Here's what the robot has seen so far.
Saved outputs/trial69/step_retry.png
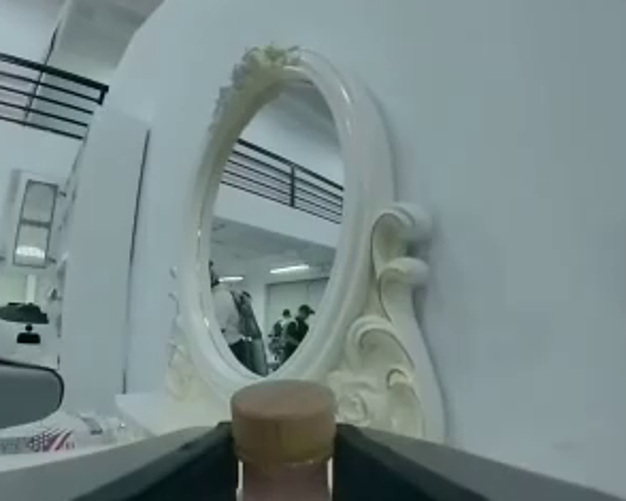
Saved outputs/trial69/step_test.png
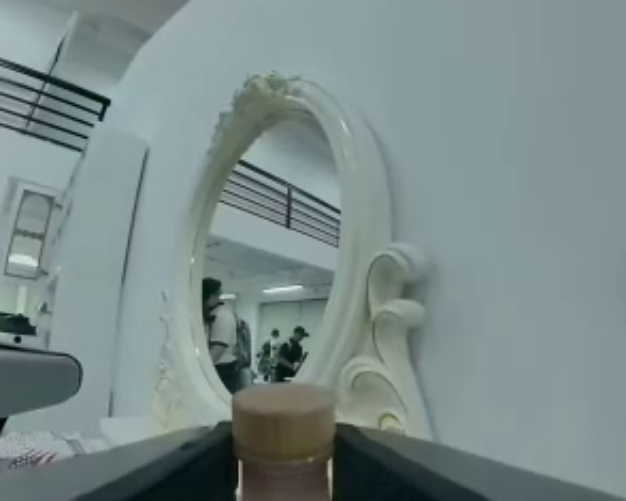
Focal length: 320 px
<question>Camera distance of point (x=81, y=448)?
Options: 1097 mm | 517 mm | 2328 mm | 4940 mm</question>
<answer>517 mm</answer>
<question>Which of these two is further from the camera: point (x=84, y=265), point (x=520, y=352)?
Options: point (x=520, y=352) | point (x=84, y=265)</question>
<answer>point (x=84, y=265)</answer>
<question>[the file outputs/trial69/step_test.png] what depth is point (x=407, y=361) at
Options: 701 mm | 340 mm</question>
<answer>340 mm</answer>
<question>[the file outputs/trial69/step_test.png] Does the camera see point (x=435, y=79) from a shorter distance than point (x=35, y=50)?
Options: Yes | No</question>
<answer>Yes</answer>
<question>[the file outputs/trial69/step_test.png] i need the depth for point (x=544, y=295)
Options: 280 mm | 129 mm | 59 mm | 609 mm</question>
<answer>280 mm</answer>
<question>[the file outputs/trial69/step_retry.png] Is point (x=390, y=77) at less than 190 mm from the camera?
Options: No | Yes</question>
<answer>No</answer>
